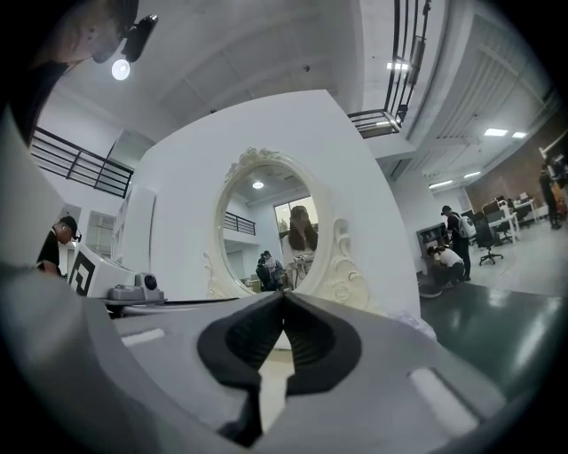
Between point (359, 296) and point (169, 246), what's closest to the camera? Reply in plain English.

point (359, 296)

Guess how far point (193, 137) is from the lens. In cm, please. Reply in plain English.

I'd say 99.5 cm.

How far off is point (334, 212) from whoever took this picture (cm)? Reply in plain English.

About 43.7 cm.

What's the depth to point (225, 157) (cm)? Reply in plain English.

Estimated at 72.1 cm.

Distance from camera: which is greater, point (287, 159) or point (380, 146)? Reply in plain English.

Point (380, 146) is further away.

Length of the straight line joining point (287, 159) and point (169, 246) (cm)? Reply in plain English.

That's roughly 97.0 cm.

